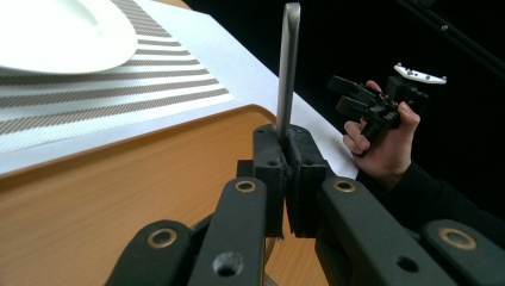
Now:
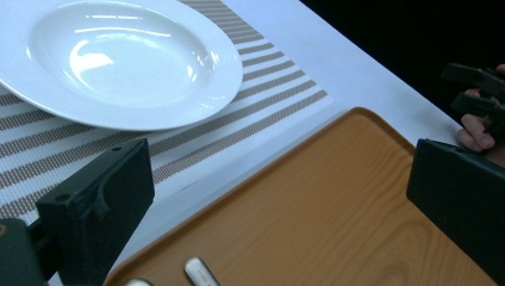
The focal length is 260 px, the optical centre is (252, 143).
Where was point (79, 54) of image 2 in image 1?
out of view
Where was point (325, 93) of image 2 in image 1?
[227, 91]
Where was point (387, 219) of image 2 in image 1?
hidden
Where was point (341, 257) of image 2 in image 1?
hidden
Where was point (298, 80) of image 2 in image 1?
[201, 76]
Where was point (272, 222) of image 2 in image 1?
[149, 184]
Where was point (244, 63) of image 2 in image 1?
[147, 52]
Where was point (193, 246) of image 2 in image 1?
[43, 196]
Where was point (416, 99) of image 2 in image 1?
[309, 111]
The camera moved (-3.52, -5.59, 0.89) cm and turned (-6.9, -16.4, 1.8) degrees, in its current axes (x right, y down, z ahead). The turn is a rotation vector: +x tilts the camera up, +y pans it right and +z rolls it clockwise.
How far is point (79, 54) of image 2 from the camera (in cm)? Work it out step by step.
Match in image 1: out of view, so can't triangulate
Depth by eye ≈ 23.8 cm
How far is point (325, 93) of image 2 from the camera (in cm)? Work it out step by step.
Match in image 1: (227, 91)
Lens distortion: small
Corrected for the turn = (227, 91) rotated by (6.9, 16.4, -1.8) degrees = (300, 56)
Disparity in y = 56 − 93 = -37 px
Pixels from centre = 56 − 143 = -87 px
Depth = (focal length × move down − pixels from centre × move ahead) ÷ disparity = (260 × (-5.59) − (-87) × 0.89) ÷ (-37) = (-1453.4 − (-77.43)) ÷ (-37) = -1375.97 ÷ (-37) = 37.2 cm
